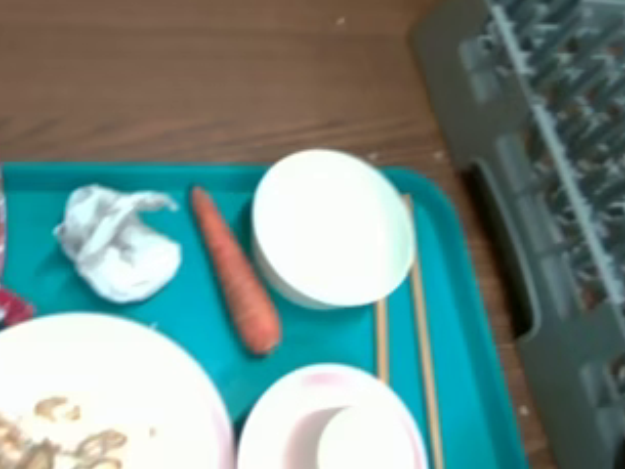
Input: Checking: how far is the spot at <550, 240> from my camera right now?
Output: about 20.1 inches
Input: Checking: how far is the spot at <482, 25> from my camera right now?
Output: about 21.7 inches
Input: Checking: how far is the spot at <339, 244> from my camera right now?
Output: about 18.9 inches
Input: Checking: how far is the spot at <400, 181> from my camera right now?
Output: about 21.8 inches
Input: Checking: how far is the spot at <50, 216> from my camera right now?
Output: about 17.5 inches
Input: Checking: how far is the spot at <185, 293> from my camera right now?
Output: about 18.0 inches
